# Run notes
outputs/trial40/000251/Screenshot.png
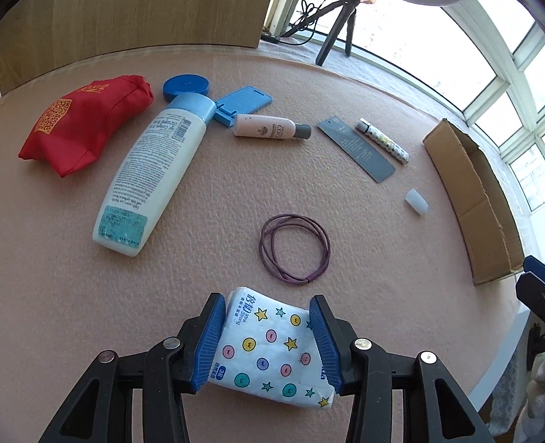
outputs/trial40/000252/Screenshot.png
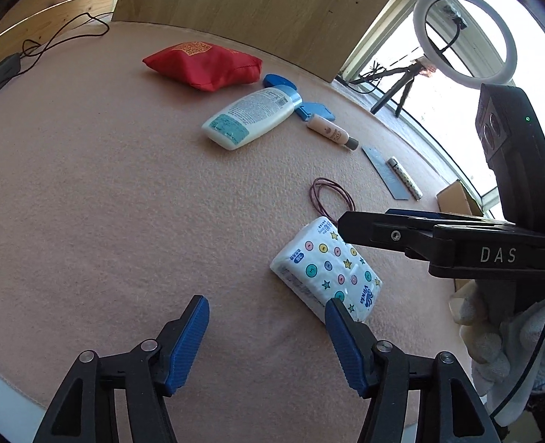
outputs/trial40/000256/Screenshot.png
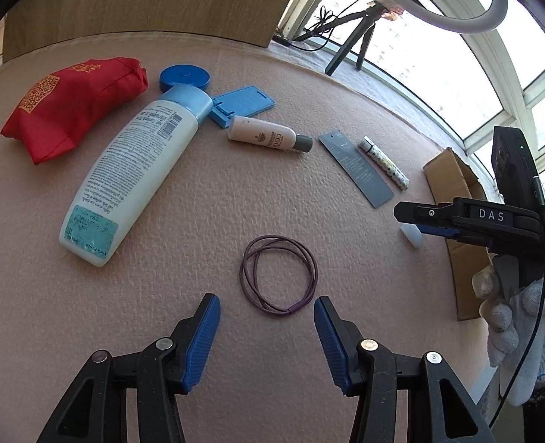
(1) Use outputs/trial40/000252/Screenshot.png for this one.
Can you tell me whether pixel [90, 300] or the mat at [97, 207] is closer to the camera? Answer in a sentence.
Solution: Pretty sure it's pixel [90, 300].
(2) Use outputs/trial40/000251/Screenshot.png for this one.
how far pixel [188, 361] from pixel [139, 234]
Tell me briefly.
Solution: Roughly 8.3 cm.
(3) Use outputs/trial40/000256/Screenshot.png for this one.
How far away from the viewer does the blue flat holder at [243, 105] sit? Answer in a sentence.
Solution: I'd estimate 19.8 cm.
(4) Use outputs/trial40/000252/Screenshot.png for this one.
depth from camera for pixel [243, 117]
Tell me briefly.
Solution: Estimated at 18.9 cm.
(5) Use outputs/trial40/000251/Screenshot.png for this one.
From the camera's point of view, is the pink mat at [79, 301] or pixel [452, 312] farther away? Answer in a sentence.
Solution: Pixel [452, 312] lies farther out.
